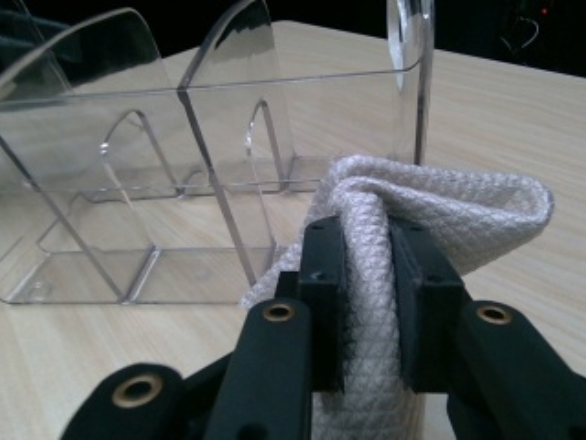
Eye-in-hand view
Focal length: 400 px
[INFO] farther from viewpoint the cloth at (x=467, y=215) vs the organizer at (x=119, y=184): organizer
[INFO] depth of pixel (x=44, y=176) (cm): 17.8
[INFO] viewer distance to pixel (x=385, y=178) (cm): 11.0
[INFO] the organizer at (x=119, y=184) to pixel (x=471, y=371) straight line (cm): 15.9
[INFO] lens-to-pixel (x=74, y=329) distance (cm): 22.6
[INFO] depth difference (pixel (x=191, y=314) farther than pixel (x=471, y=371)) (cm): 16.3
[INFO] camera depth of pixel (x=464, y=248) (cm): 10.4
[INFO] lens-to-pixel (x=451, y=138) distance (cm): 31.9
